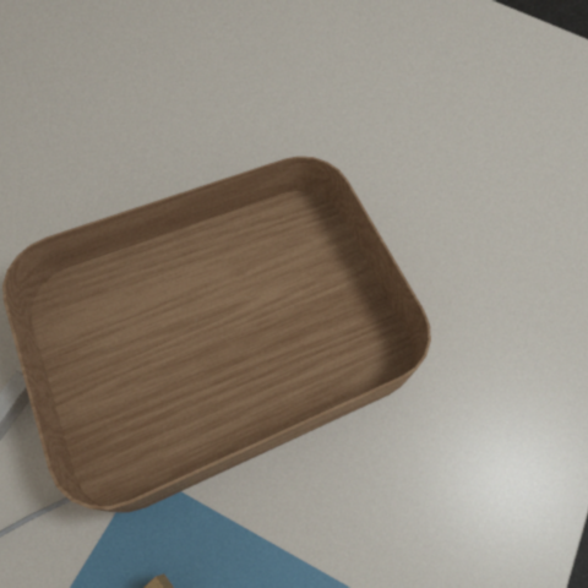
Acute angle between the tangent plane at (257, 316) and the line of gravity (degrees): 90
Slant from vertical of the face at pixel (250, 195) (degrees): 0
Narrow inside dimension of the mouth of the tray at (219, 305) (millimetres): 257
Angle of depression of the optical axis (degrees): 65
